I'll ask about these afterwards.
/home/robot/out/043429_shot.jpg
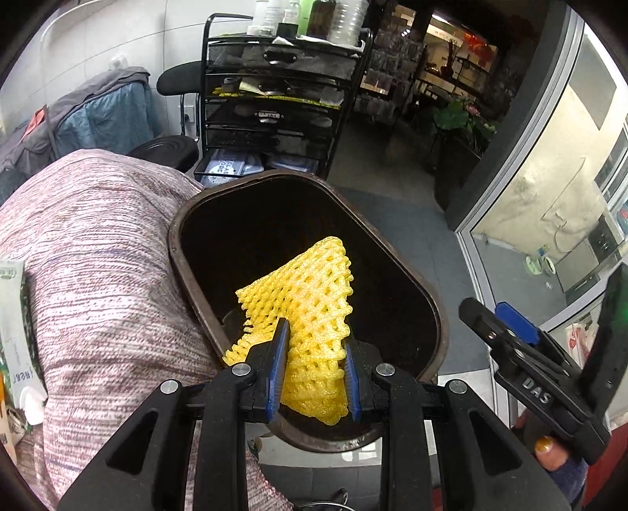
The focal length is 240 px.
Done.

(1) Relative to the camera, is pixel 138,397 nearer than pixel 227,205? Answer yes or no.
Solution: Yes.
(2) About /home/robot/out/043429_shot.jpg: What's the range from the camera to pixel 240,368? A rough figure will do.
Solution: 8 centimetres.
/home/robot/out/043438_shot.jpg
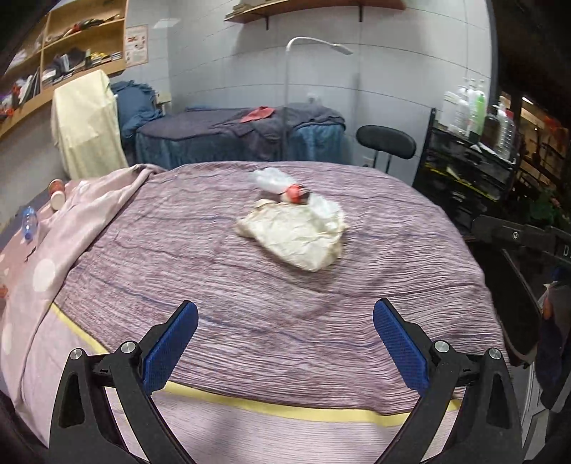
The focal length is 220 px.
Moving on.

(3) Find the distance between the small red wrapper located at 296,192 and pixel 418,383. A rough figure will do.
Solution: 27 centimetres.
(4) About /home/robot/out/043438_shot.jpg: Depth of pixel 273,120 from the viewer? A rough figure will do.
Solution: 75 centimetres.
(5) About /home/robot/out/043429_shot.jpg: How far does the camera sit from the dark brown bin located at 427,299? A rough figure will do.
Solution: 24 centimetres.
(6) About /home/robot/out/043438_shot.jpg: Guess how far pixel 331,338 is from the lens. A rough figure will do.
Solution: 21 centimetres.
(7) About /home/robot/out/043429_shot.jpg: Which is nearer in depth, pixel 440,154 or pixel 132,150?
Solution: Pixel 132,150.
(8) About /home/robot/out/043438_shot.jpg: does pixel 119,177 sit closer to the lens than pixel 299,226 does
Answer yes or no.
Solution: No.
